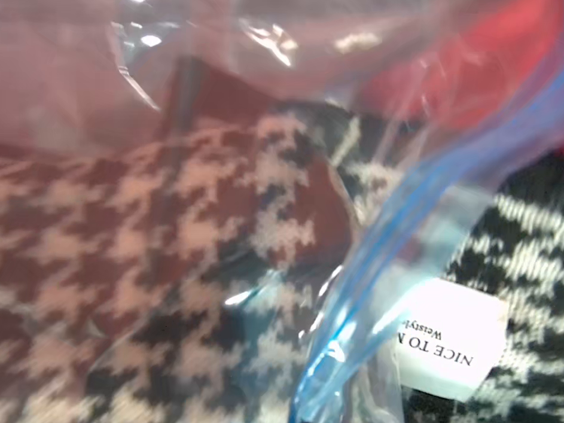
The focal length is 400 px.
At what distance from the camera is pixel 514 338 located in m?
0.15

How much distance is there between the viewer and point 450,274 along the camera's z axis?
154 millimetres

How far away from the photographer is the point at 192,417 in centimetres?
14.0

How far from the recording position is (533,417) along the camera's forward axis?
158 mm

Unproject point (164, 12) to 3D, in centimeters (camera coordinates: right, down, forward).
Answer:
(-6.1, -9.6, 20.4)

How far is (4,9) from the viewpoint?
0.18m

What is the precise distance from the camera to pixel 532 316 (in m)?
0.15

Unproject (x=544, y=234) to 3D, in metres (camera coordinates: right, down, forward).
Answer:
(0.094, 0.008, 0.155)

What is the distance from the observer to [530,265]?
0.507ft

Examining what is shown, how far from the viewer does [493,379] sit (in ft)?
0.51

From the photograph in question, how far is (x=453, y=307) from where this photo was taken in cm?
15.3
